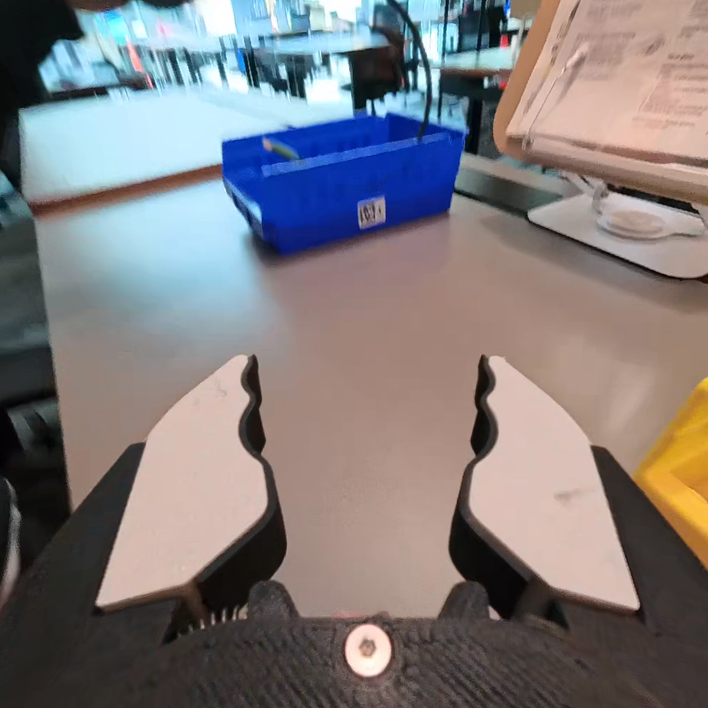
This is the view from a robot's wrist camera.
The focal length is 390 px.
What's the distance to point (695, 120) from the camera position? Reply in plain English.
Close to 0.340 m.
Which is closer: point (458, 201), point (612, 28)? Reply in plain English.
Point (612, 28), by the look of it.
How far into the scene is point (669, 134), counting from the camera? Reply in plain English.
That's 0.351 m.
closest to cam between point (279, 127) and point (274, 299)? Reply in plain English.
Should be point (274, 299).
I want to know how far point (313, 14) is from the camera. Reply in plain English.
4.723 m.
